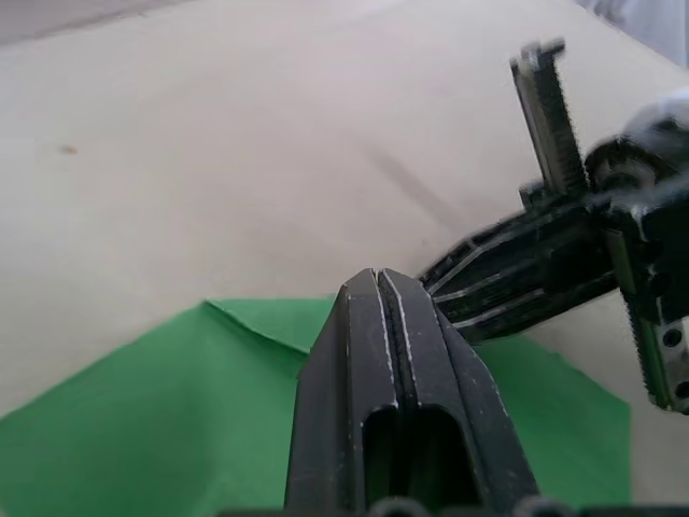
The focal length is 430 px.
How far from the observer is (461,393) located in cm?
6.2

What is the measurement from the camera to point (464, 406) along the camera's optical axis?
0.199 ft

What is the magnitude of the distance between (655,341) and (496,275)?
1.85 inches

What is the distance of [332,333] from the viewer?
0.073 meters

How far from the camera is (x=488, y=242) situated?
13.1 cm

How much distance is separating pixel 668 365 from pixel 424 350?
10.0 centimetres

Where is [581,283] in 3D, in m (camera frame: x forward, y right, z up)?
(0.127, 0.071, -0.008)

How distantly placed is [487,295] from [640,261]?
0.040m

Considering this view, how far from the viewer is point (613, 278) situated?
127mm

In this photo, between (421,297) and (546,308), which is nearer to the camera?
(421,297)

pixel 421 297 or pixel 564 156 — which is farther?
pixel 564 156

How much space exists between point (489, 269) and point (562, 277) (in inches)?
0.88

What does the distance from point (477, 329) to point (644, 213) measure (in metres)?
0.053

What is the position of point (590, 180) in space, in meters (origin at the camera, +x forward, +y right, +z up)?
(0.142, 0.083, 0.026)

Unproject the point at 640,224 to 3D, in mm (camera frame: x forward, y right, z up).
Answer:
(106, 75, 8)

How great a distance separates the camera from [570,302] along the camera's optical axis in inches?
4.96

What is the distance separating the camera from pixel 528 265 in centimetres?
12.7

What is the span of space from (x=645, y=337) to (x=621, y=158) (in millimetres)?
56

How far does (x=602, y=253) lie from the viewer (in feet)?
0.417

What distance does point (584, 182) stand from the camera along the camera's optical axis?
142 mm

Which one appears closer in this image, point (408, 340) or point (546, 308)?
point (408, 340)
